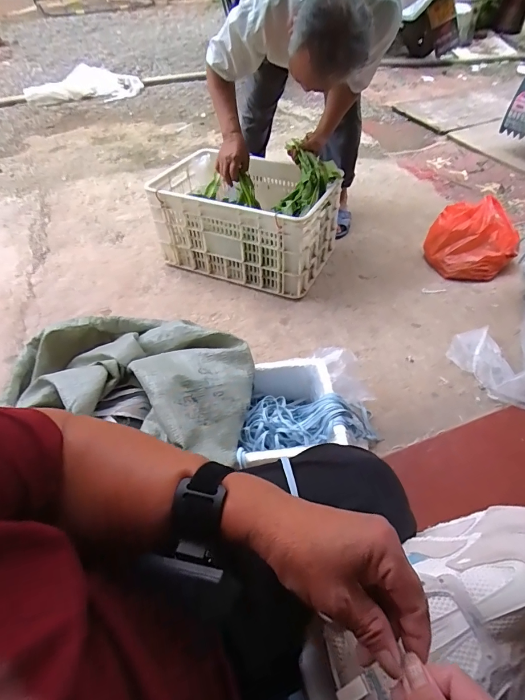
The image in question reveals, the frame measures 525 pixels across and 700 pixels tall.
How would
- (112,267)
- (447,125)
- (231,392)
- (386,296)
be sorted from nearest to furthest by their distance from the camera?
(231,392), (386,296), (112,267), (447,125)

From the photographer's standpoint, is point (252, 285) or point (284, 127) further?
point (284, 127)

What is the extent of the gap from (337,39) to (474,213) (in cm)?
75.7

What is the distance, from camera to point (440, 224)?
1.297 m

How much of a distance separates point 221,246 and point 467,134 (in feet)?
5.362

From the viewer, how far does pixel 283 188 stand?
1.395 meters

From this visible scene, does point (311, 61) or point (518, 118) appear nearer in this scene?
point (311, 61)

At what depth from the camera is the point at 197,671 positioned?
0.276 metres

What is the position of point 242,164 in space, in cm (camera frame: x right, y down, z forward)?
(-6.0, -56.3, 112.0)

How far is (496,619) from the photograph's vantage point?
29.2cm

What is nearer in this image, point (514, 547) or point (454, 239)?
point (514, 547)

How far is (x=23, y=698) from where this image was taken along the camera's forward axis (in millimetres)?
175

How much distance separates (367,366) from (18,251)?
148.8 cm

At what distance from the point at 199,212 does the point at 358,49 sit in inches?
24.74

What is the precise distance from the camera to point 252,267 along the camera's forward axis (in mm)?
1276

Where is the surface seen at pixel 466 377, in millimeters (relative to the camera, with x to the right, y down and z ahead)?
(547, 73, 1006)

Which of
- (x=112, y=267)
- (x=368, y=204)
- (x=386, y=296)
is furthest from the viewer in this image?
(x=368, y=204)

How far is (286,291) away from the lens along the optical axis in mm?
1275

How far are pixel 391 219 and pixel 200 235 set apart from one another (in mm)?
850

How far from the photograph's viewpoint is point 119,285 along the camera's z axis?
1374 mm

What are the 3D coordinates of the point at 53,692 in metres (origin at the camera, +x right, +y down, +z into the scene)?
(-0.095, 0.155, 0.183)

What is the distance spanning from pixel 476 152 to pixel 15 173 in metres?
2.584

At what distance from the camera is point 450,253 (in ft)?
4.213
